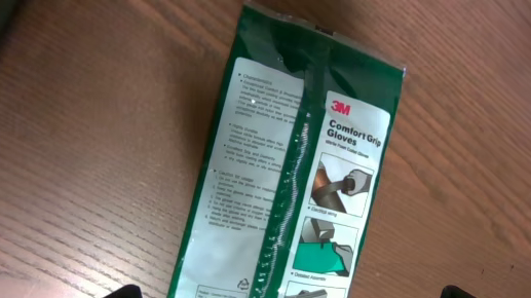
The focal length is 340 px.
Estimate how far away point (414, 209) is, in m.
0.291
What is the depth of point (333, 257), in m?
0.250
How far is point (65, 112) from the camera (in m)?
0.208
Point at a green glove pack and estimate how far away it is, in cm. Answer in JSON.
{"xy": [305, 113], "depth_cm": 24.0}
